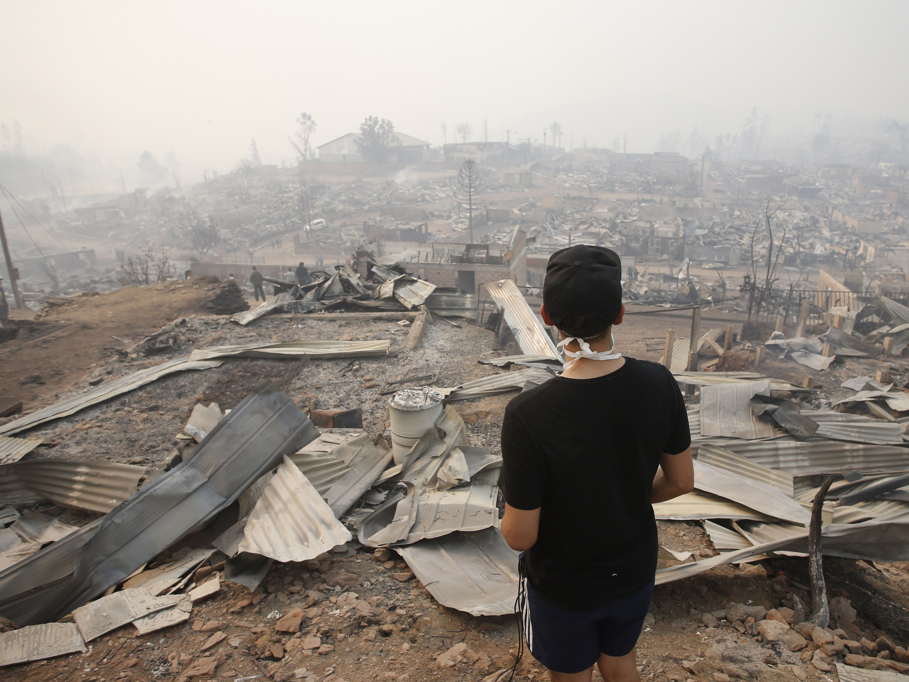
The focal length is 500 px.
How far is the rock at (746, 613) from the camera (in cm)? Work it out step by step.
Opposite edges: (726, 614), (766, 611)
Physical span ≈ 20.6 cm
Apparent span = √((766 − 726)² + (614 − 611)²) = 40 px
Distance from the camera = focal length × physical span ÷ apparent span = 500 × 20.6 ÷ 40 = 257.5 cm
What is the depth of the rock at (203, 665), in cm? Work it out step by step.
Opposite edges: (182, 675), (223, 657)
Physical span ≈ 19.8 cm
Apparent span = √((223 − 182)² + (675 − 657)²) = 45 px
Distance from the camera = focal length × physical span ÷ apparent span = 500 × 19.8 ÷ 45 = 220.0 cm
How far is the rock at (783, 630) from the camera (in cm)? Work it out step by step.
Opposite edges: (759, 634), (804, 638)
Physical span ≈ 21.5 cm
Apparent span = √((804 − 759)² + (638 − 634)²) = 45 px
Distance from the camera = focal length × physical span ÷ apparent span = 500 × 21.5 ÷ 45 = 238.9 cm
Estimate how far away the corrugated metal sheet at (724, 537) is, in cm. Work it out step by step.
Opposite edges: (703, 524), (751, 545)
Physical span ≈ 31.6 cm
Apparent span = √((751 − 703)² + (545 − 524)²) = 52 px
Distance from the camera = focal length × physical span ÷ apparent span = 500 × 31.6 ÷ 52 = 303.8 cm
